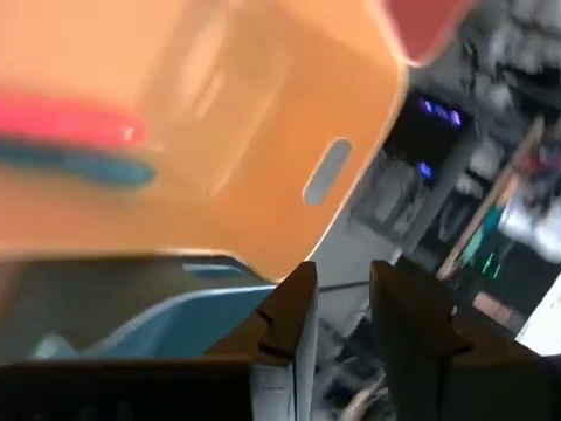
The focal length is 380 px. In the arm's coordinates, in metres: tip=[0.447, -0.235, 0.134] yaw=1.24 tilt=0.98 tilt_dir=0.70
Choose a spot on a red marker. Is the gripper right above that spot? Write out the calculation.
Red marker: at (35, 117)
Spot straight below the gripper: (100, 122)
Error right in the image ≈ -0.021 m
Error up in the image ≈ 0.013 m
Image right, in the arm's axes = (cos(yaw), sin(yaw)) = (cos(1.24), sin(1.24)) = (0.325, 0.946)
Image up, in the arm's axes = (-sin(yaw), cos(yaw)) = (-0.946, 0.325)
Move = error right × image right + error up × image up = -0.021 × (0.325, 0.946) + 0.013 × (-0.946, 0.325) = (-0.019, -0.016) m
New position = tip + move = (0.447, -0.235) + (-0.019, -0.016) = (0.428, -0.251) m
Distance to move = √((-0.019)² + (-0.016)²) = 0.025 m
Lined up (within 0.02 m)? 0.025 ≥ 0.02, so no
